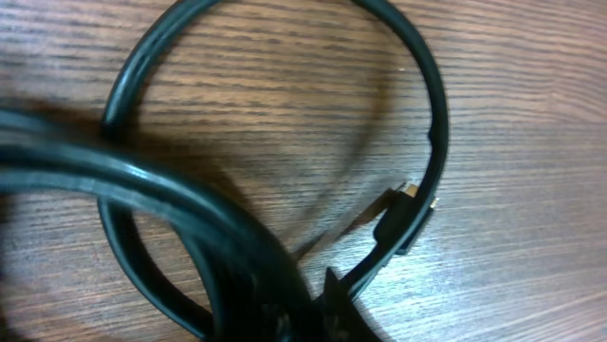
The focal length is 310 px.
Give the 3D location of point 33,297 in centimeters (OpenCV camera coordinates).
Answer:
(-8.1, 3.7, 9.1)

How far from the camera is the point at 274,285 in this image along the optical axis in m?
0.088

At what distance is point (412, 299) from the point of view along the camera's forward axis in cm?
14.7

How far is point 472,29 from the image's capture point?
0.396 ft

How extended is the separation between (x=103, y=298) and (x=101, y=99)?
63mm

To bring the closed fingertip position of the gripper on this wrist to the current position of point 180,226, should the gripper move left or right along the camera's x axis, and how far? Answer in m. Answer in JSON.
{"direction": "left", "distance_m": 0.033}

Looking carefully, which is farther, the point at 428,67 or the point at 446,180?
the point at 446,180

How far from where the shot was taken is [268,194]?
108 millimetres

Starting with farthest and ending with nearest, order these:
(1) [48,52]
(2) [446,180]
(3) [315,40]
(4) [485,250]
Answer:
(4) [485,250], (2) [446,180], (3) [315,40], (1) [48,52]

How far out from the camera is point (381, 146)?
120 millimetres

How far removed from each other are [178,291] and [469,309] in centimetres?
15.0

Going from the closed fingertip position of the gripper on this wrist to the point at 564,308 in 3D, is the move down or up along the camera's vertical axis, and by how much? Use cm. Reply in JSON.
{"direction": "down", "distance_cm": 5.6}

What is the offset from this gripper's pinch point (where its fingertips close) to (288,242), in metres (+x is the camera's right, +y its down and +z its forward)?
(-0.005, -0.007, 0.021)

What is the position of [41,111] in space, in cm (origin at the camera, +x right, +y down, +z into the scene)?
(-6.9, -1.6, 8.0)

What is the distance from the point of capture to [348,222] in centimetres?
12.3

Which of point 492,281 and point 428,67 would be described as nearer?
point 428,67

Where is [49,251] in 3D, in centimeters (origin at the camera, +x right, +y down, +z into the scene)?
(-7.4, 2.3, 8.9)

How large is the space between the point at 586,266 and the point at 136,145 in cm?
26.5

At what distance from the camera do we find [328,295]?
0.265 ft

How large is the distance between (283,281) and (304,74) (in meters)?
0.066

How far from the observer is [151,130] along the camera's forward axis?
90 mm

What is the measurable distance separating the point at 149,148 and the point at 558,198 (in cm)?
20.3

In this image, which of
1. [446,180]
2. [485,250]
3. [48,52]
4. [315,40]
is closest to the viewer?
[48,52]

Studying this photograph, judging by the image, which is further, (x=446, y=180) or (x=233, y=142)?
(x=446, y=180)

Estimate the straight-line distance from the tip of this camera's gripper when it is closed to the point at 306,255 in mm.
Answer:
25

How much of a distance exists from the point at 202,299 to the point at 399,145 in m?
0.094

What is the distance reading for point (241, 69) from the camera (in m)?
0.095
